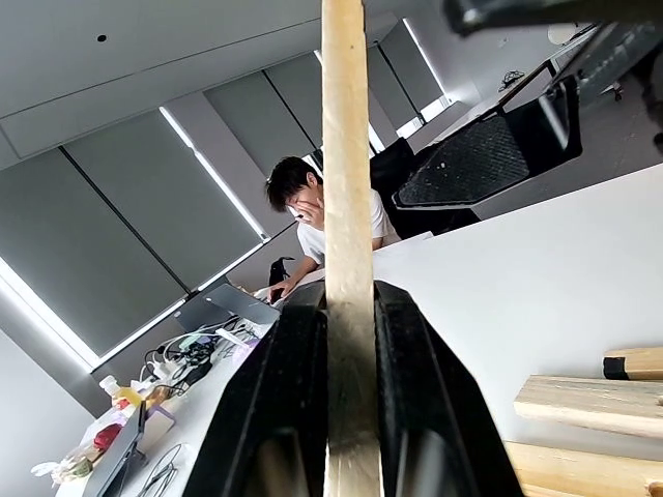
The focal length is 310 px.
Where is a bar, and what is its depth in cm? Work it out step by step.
Pixel: (346, 186)
Opposite edges: (327, 248), (372, 248)
Span in pixels = 372 - 327 = 45 px
Actual span ~ 1.2 cm
Distance = focal length * actual span / span in pixels = 310 * 1.2 / 45 = 8.3 cm
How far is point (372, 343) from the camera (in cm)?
7.8
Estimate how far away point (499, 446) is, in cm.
5.0
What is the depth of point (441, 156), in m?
0.129
